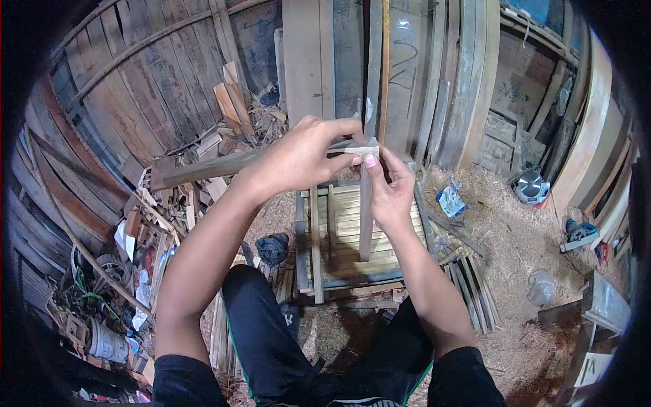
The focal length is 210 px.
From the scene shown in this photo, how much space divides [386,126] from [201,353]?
122.0 centimetres

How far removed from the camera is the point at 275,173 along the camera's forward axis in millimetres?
216

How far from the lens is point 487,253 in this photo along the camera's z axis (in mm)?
770

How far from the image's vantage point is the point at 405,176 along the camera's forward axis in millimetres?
285

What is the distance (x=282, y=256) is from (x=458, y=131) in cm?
110.2

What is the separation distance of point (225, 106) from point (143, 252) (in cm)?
125.6

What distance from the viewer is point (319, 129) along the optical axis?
0.213m

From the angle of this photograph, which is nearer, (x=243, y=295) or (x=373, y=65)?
(x=243, y=295)

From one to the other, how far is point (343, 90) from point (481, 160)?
3.120 ft

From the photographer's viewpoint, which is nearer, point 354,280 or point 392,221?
point 392,221

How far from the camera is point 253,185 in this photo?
8.48 inches

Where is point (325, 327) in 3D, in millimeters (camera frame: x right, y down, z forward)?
(-12, 481, 759)

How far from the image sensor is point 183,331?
185 mm

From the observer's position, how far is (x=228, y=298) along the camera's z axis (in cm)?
41.5

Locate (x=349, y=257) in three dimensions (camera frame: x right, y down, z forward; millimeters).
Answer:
(57, 132, 567)

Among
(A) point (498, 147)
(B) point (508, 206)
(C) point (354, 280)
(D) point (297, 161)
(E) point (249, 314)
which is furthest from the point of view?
(A) point (498, 147)

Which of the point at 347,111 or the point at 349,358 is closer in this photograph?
the point at 349,358

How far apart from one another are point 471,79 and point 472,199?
64.1 centimetres

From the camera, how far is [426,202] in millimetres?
978

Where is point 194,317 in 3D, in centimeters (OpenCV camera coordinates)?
(-17.1, 13.8, 19.9)

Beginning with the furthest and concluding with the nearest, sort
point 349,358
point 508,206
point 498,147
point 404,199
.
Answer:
1. point 498,147
2. point 508,206
3. point 349,358
4. point 404,199

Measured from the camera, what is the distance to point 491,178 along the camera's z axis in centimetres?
97.3

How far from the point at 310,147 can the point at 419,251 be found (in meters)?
0.225
